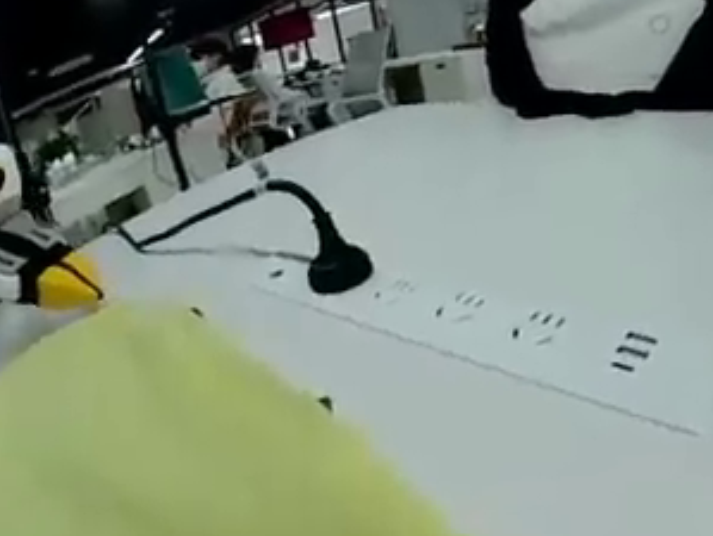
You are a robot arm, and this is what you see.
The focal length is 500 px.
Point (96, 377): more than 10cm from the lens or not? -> yes
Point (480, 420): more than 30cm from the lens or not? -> no
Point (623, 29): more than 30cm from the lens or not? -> yes
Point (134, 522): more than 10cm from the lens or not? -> yes
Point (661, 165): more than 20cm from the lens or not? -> yes
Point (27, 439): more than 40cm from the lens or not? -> no
